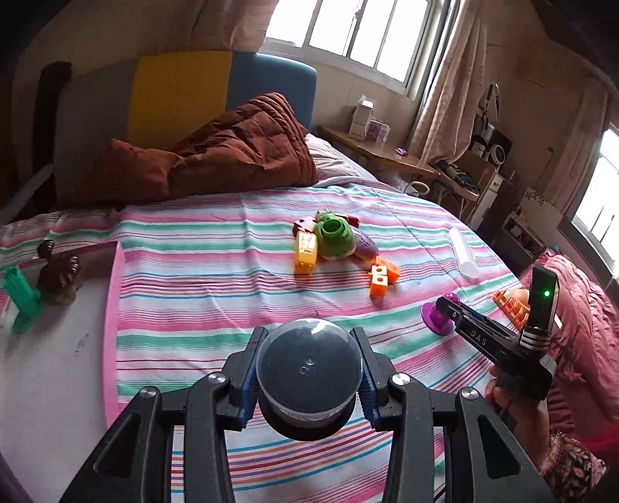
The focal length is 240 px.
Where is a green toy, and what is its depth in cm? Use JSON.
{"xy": [336, 238], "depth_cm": 30.2}
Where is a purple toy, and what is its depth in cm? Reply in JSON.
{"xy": [437, 322], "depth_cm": 27.3}
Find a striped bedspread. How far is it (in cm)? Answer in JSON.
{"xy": [209, 267], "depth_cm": 25.7}
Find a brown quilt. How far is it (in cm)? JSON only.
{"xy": [254, 147], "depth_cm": 43.0}
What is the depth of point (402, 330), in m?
0.259
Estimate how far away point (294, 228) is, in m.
0.351
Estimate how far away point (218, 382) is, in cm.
7.0
